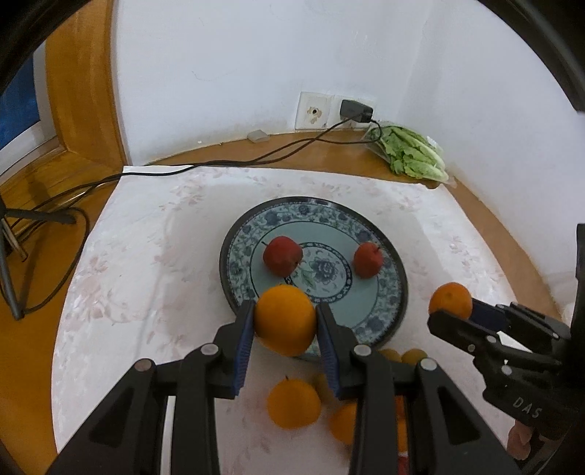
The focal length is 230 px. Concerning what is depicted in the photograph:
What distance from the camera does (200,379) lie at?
0.062 metres

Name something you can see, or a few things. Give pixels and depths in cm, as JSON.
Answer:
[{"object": "blue patterned plate", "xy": [238, 256], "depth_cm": 19.3}]

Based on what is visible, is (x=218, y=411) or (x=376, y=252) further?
(x=376, y=252)

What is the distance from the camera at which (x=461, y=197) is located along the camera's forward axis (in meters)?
0.412

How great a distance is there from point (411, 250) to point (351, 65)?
1.398ft

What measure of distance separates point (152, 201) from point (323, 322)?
24.1cm

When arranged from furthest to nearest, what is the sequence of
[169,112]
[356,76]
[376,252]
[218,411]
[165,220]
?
[356,76], [169,112], [165,220], [376,252], [218,411]

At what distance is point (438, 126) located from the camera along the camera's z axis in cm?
47.2

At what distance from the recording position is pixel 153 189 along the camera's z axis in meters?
0.249

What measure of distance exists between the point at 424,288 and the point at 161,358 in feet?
0.876

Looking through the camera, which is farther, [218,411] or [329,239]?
[329,239]

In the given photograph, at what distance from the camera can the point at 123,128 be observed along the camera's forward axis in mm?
232

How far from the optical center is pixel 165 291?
170 millimetres

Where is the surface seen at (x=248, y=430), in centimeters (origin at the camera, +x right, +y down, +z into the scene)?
(-2.4, 12.3, 11.5)

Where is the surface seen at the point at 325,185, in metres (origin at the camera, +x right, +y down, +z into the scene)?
(0.063, -0.093, 0.312)

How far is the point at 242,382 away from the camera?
77mm

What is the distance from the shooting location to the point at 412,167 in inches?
15.34

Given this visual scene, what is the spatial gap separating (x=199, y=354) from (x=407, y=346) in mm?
182
